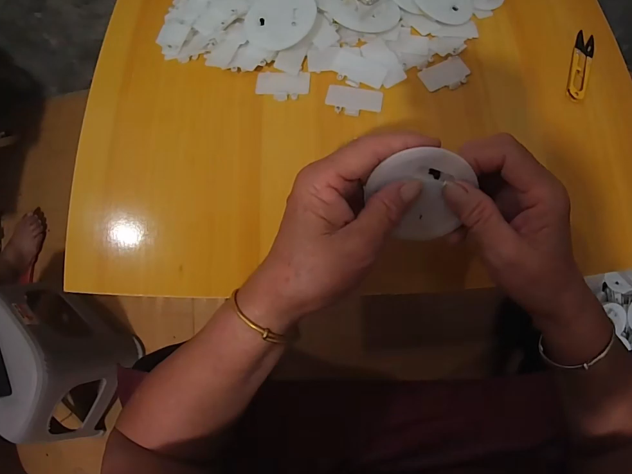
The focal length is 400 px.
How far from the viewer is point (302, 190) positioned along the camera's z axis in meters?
0.208

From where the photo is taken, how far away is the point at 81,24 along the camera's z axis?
2.301 ft

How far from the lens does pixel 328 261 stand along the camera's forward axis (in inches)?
7.90

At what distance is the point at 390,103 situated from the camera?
32.1 cm

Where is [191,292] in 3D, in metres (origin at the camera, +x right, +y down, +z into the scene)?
(-0.103, 0.047, 0.315)

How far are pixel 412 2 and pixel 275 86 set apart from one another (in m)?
0.154

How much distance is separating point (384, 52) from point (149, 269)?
28.2 centimetres

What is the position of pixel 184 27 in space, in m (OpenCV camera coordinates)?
(-0.135, -0.209, 0.344)

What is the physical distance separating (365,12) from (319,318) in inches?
23.73

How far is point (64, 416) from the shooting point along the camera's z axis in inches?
31.70

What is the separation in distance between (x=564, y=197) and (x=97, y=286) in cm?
36.6

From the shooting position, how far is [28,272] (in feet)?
2.818

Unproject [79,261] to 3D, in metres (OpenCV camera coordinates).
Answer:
(-0.225, 0.027, 0.328)

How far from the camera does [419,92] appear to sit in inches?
12.64

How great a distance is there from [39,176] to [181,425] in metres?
1.074

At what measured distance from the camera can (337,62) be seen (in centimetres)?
32.8

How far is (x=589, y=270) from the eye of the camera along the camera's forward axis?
28.7 centimetres

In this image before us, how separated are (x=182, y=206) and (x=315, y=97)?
0.149 metres
